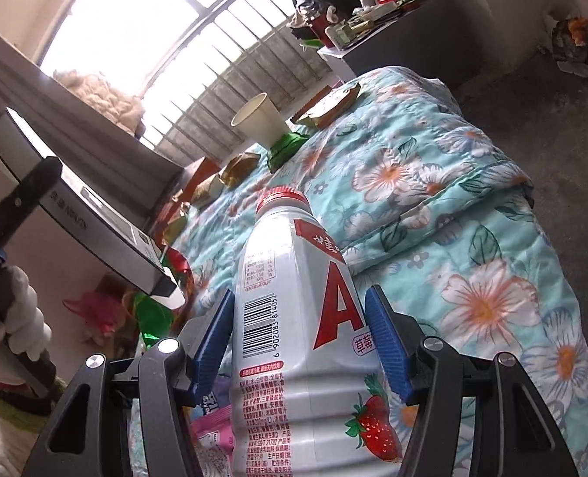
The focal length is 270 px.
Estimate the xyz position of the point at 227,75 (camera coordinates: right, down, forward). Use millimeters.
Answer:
(-574, -1378, 1934)

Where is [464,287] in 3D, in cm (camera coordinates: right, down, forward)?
(10.8, 3.2, 14.4)

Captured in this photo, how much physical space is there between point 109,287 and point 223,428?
1498 millimetres

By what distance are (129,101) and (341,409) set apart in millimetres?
2349

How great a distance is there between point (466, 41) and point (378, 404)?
1.324m

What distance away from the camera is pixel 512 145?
612 mm

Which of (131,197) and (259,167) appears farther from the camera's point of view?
(131,197)

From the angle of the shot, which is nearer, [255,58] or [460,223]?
[460,223]

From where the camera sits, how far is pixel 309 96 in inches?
75.32

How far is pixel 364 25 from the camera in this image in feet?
2.526

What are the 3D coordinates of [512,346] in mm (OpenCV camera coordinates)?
(122, 63, 104)

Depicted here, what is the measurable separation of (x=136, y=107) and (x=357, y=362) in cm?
230.0

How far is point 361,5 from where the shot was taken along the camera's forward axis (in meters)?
0.945

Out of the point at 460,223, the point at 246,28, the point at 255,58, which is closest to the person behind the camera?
the point at 460,223

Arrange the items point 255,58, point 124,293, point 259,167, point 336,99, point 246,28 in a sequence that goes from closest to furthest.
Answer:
point 336,99 → point 259,167 → point 124,293 → point 246,28 → point 255,58

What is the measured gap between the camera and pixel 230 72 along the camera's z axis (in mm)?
1917

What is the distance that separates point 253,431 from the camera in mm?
71

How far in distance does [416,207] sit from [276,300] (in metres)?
0.144

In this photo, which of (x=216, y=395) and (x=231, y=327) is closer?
(x=231, y=327)

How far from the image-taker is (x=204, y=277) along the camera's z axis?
36.1 cm

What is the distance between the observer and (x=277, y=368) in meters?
0.083

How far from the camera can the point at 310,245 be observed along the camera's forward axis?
118 millimetres

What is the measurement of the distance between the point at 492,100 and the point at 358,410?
45.57 inches
